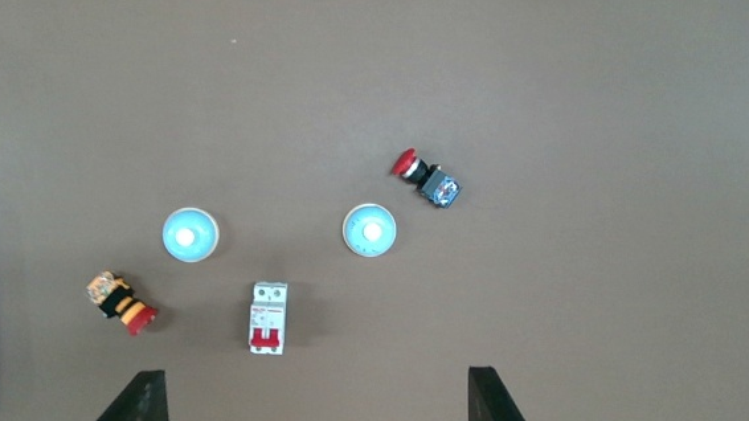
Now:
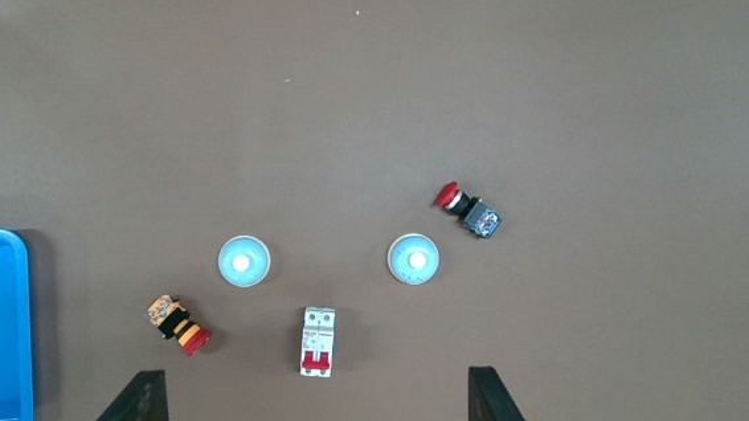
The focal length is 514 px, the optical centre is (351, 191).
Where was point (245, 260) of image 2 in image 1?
[190, 233]
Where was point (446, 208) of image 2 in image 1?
[403, 176]
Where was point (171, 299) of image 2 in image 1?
[112, 276]
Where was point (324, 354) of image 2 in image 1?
[274, 331]
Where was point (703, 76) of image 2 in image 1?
[672, 36]
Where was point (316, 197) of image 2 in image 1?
[266, 167]
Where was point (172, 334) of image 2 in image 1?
[114, 312]
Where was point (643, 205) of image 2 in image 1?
[608, 172]
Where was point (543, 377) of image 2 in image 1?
[503, 350]
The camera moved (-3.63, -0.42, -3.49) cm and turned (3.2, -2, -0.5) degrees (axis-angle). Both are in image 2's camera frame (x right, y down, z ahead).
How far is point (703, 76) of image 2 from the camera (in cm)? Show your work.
In image 1: (672, 36)
Lens distortion: small
With the camera's turn undone = (672, 36) rotated by (-3.2, 2, 0.5) degrees = (694, 67)
Parallax in x = 694 − 703 = -9 px, too small to triangulate
Estimated depth ≈ 67.7 cm
